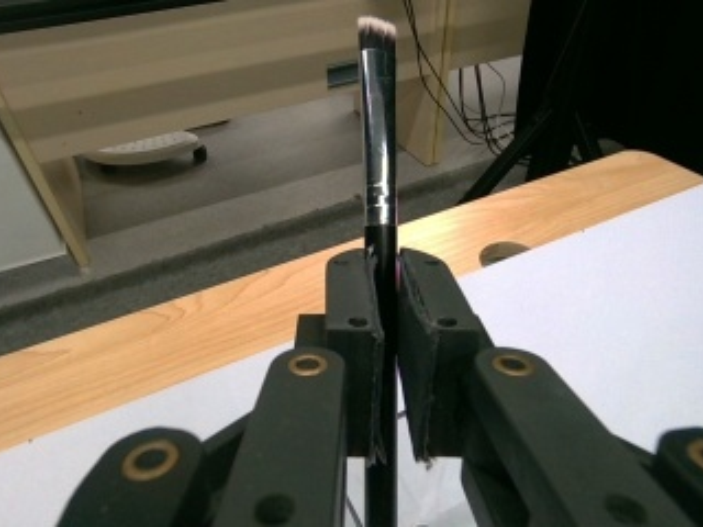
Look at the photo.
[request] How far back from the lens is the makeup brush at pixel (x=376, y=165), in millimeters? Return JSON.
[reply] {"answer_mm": 92}
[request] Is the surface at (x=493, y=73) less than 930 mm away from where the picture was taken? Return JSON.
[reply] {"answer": false}
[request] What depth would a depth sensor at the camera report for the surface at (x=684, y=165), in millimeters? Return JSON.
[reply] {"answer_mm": 1255}
